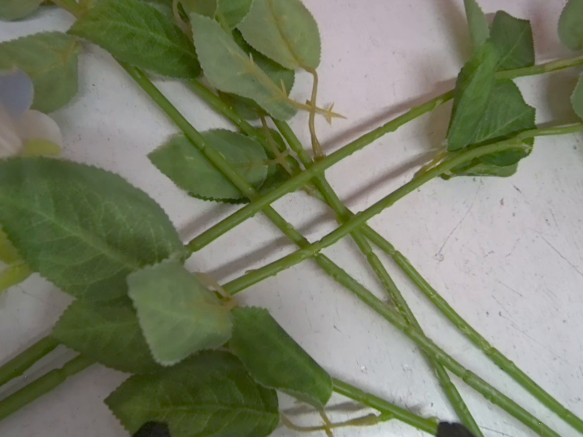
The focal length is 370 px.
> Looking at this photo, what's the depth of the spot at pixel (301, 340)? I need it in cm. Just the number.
15.7
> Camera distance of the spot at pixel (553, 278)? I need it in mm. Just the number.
199
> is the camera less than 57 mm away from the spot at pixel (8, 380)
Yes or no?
No.
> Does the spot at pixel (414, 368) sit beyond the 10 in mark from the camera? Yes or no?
No.
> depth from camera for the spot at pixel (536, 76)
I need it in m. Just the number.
0.240
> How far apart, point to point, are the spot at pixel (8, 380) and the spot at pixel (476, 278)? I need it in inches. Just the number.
8.1
